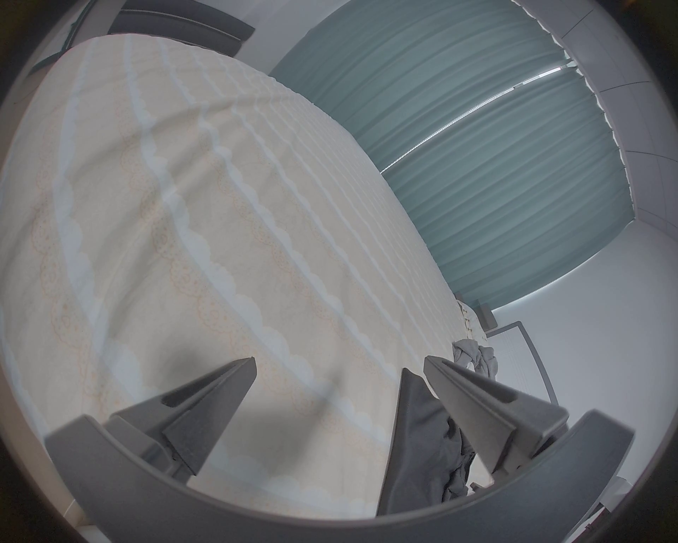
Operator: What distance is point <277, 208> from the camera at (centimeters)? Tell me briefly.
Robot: 18.6 cm.
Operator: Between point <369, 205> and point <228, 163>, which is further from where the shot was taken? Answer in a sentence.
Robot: That would be point <369, 205>.
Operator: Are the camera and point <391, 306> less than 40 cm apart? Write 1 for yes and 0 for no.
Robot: 1
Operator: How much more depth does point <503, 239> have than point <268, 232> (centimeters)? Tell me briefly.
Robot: About 106.5 cm.
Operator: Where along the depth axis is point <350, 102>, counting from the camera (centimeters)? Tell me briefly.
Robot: Estimated at 121.7 cm.
